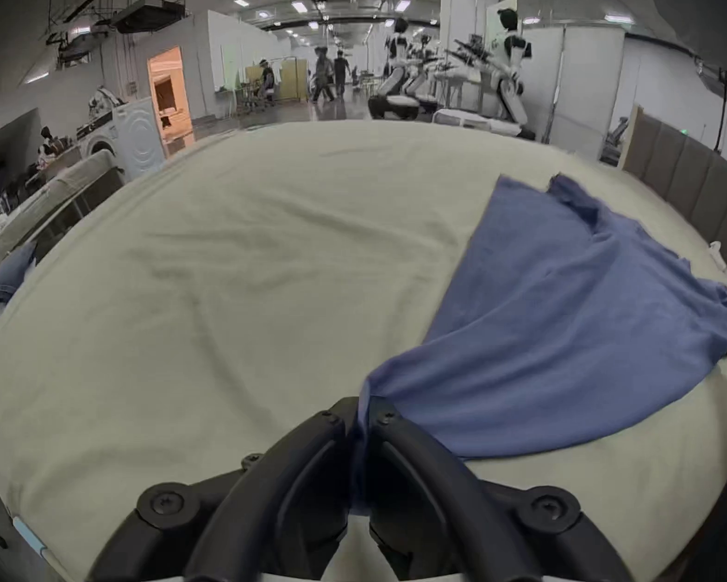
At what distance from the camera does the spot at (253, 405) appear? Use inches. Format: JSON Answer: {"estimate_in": 5.3}
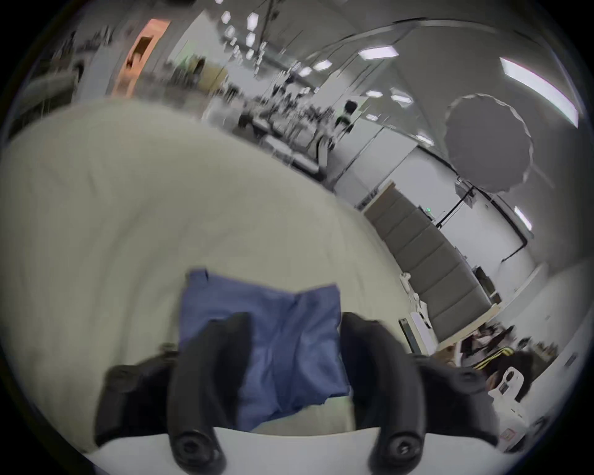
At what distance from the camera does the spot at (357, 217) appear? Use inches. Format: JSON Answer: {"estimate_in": 43.5}
